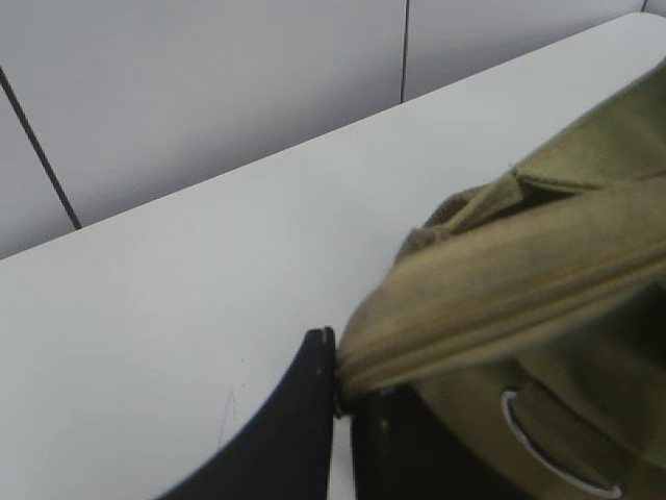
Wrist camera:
Compare the depth of the spot at (x=491, y=65) and the spot at (x=202, y=35); which is closer to the camera? Answer in a sentence.
=> The closer one is the spot at (x=202, y=35).
Is it more than 0.8 metres from the camera to the spot at (x=493, y=174)?
=> nope
What distance is the spot at (x=342, y=75) from the camera at? Tell me briefly.
=> Looks like 0.53 metres.
Report the depth value at the spot at (x=501, y=43). Answer in a sentence.
=> Its depth is about 0.62 metres.
Quick one: depth of the spot at (x=106, y=74)? Tell me briefly.
=> 0.40 metres from the camera.
What's the z-distance of the spot at (x=577, y=16) from the camera? Tell me briefly.
=> 0.67 metres, roughly.
